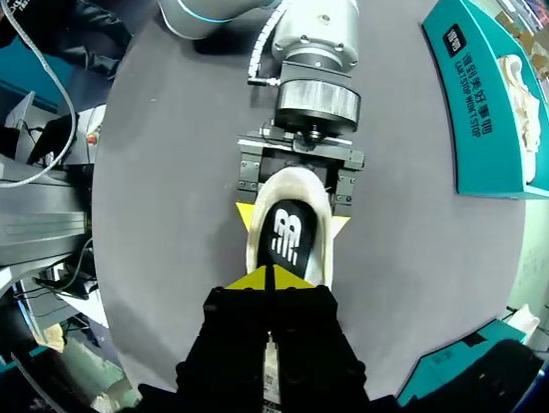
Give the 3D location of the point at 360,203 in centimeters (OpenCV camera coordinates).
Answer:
(11.2, -0.3, 25.9)

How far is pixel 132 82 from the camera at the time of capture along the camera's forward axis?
26.7cm

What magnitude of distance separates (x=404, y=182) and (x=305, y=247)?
169 millimetres

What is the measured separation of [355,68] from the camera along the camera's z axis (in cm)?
25.3

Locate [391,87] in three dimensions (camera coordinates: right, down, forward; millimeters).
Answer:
(183, -178, 251)

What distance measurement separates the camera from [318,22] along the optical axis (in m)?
0.140

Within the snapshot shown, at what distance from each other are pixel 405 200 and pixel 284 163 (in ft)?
0.582

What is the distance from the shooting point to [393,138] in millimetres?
254

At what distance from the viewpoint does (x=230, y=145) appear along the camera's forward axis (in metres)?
0.264

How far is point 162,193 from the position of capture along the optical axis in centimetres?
27.0

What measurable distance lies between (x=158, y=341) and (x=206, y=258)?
20.8 cm

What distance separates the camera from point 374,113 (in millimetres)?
254

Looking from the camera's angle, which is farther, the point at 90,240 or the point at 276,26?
the point at 90,240

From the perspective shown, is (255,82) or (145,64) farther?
(145,64)

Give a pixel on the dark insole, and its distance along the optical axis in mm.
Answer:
(285, 234), 224 mm

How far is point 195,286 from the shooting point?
0.891 ft

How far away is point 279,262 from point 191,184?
15.3 cm

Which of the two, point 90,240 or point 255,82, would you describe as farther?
point 90,240
